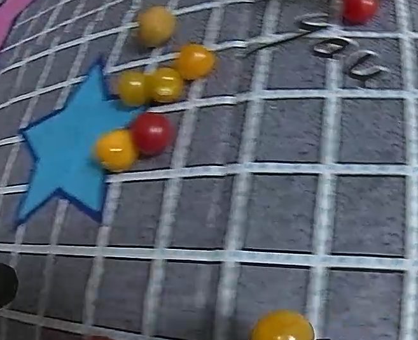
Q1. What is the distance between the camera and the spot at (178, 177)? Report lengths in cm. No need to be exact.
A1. About 21 centimeters.

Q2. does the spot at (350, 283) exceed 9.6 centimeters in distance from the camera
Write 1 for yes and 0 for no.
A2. 1

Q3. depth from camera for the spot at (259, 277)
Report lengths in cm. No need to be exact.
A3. It's about 16 centimeters away.

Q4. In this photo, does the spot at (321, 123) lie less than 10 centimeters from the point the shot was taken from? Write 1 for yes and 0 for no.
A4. 0

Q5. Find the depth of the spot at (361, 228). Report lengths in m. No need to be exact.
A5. It's about 0.16 meters away.

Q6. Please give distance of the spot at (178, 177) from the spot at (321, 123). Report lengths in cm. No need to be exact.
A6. The distance is about 8 centimeters.

